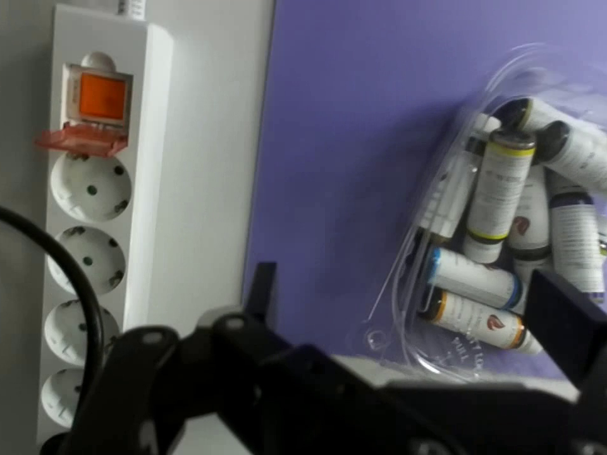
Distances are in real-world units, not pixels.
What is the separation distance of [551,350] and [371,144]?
0.169 meters

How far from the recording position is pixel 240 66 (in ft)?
0.882

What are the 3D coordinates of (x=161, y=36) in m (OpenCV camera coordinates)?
(-0.073, -0.099, 0.244)

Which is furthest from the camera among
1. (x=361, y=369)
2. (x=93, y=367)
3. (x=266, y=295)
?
(x=361, y=369)

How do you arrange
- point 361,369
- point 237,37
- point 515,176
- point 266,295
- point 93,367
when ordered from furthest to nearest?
point 361,369 > point 237,37 > point 515,176 > point 93,367 > point 266,295

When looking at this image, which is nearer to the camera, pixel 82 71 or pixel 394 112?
pixel 82 71

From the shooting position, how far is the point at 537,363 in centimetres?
31.5

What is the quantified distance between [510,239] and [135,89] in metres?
0.227

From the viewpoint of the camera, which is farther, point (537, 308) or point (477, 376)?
point (477, 376)

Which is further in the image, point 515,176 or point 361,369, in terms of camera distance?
point 361,369

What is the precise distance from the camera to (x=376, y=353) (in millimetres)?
314

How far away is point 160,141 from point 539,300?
0.702 ft

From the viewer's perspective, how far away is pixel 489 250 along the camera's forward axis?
0.272 metres

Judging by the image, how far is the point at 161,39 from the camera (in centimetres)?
24.5

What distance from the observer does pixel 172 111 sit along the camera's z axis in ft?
0.900

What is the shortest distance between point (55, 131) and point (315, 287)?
17.1 cm

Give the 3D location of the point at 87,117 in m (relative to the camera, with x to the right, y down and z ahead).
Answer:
(-0.109, -0.056, 0.239)

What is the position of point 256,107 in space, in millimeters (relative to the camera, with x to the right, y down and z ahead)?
(-28, -71, 275)

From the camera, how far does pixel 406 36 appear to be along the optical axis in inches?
10.51

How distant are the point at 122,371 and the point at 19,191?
0.754ft

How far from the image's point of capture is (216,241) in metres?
0.293

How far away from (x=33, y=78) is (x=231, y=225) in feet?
0.448

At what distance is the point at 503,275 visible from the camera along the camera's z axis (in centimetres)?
27.9
